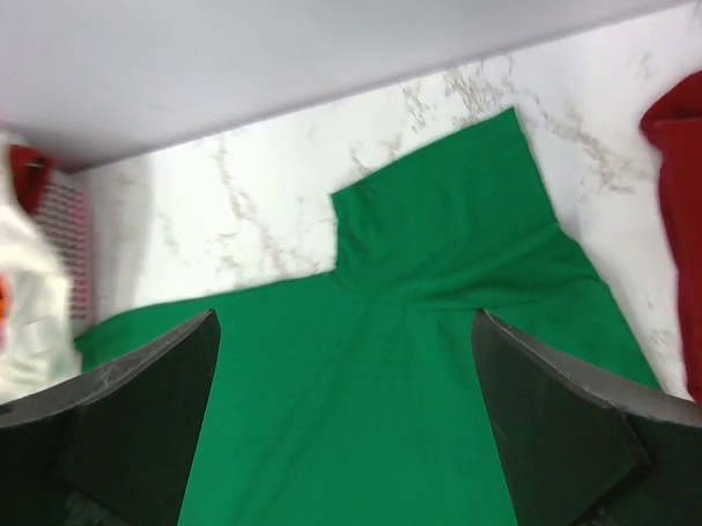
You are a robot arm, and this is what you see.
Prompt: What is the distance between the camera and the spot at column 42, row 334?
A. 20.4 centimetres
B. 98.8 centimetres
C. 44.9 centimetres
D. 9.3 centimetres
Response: C. 44.9 centimetres

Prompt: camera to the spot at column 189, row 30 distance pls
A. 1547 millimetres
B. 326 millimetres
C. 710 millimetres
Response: B. 326 millimetres

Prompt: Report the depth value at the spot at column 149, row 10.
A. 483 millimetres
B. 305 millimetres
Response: B. 305 millimetres

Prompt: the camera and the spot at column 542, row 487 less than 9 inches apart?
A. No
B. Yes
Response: B. Yes

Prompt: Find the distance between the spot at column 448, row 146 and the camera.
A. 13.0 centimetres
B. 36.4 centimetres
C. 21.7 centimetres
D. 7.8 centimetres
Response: B. 36.4 centimetres

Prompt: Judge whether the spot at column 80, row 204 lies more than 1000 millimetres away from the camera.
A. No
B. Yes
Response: A. No

